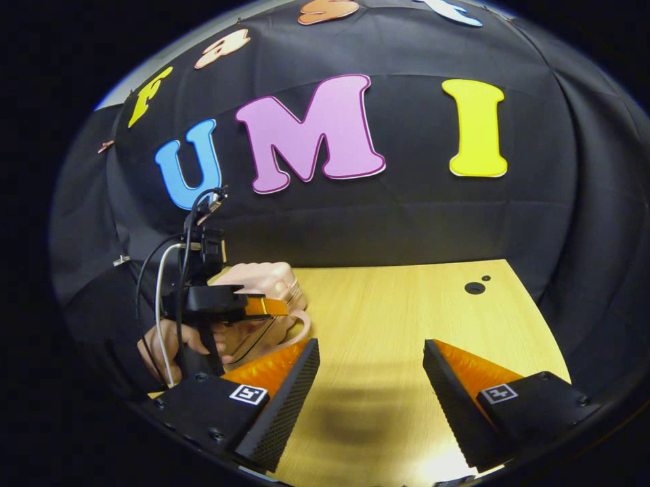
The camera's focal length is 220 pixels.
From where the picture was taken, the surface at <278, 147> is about 19.8 inches away.
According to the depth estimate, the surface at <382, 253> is 25.2 inches from the camera.
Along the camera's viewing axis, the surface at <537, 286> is 19.8 inches out.
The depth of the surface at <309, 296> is 24.6 inches.
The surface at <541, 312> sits 19.2 inches from the camera.
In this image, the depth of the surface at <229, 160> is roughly 21.7 inches.
